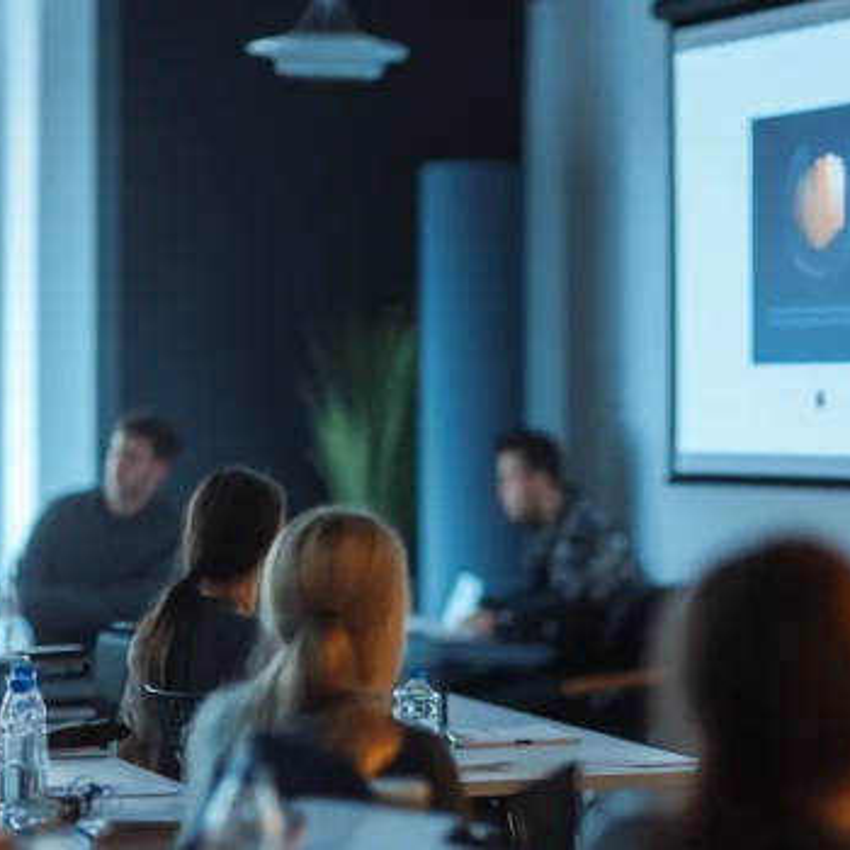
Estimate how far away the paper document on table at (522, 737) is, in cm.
465.6
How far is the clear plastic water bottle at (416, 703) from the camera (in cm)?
464.1
